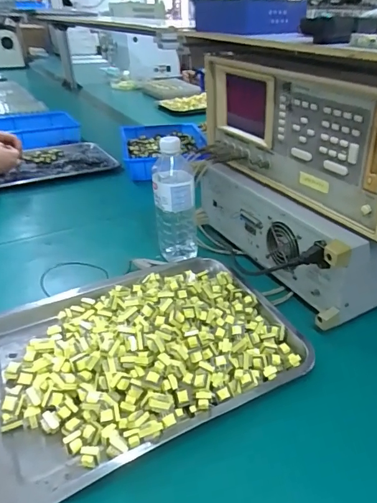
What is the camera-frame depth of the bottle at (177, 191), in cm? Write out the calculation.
Edge pixels: (169, 136), (180, 260)
True span across the line of sight ≈ 21.1 cm
Span in pixels = √((180 - 169)² + (260 - 136)²) = 124 px
Focal length ≈ 410 px
Depth = focal length · true span / span in pixels = 410 · 21.1 / 124 = 69.8 cm
